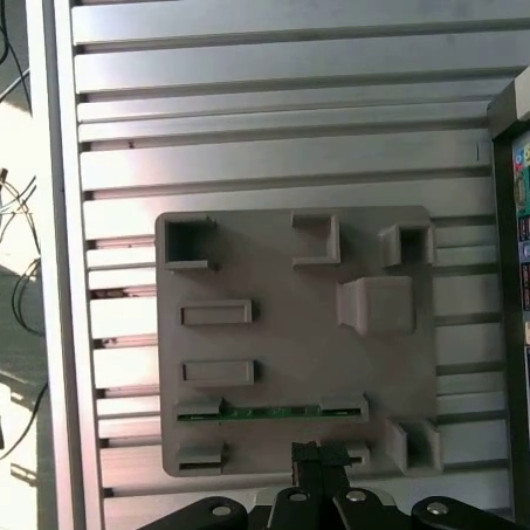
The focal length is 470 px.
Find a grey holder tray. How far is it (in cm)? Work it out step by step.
Position in the image: (297, 322)
Endpoints: (159, 347), (433, 339)
Size in the image = √((433 - 159)² + (347 - 339)²) = 274 px
True size ≈ 21.5 cm
Distance from the camera = focal length × true size / size in the image = 470 × 21.5 / 274 = 36.9 cm
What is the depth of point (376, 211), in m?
0.365
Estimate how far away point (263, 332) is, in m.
0.362
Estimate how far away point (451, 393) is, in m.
0.372
